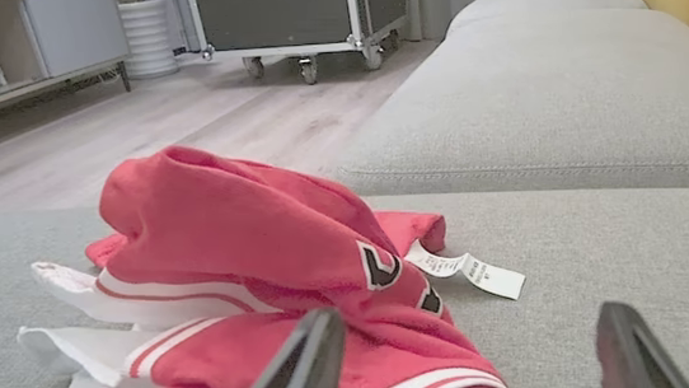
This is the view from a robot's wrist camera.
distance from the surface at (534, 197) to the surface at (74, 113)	108.9 inches
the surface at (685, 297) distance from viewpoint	11.0 inches
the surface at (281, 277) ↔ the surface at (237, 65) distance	134.5 inches
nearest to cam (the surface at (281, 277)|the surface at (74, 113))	the surface at (281, 277)
